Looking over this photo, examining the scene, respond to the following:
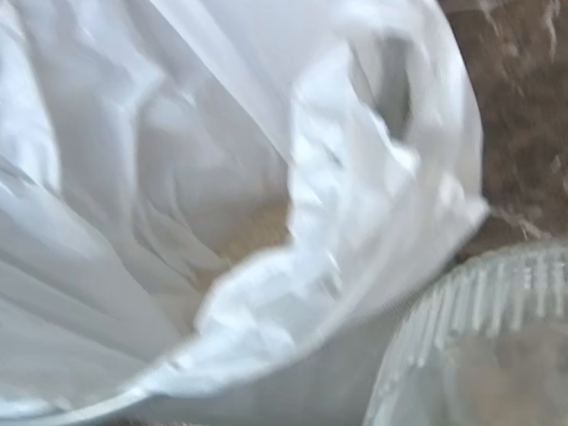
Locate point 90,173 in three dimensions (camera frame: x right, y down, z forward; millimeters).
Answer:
(-113, -23, 346)

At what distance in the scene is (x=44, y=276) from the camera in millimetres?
322

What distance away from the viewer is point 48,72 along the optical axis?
1.033 ft

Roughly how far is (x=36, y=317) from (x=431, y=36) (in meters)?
0.242

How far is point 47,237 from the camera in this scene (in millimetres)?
325

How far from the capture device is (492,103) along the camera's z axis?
48.6 centimetres

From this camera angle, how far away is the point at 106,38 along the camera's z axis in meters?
0.331

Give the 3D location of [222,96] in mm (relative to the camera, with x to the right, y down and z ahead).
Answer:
(-40, -77, 392)

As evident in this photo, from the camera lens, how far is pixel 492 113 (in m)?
0.481

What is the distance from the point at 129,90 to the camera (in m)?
0.346

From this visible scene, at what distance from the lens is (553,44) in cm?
48.4

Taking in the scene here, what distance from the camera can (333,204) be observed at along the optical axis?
162 mm

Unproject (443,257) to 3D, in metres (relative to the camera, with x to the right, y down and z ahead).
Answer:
(0.060, 0.015, 0.195)

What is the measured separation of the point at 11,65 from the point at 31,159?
0.155 ft
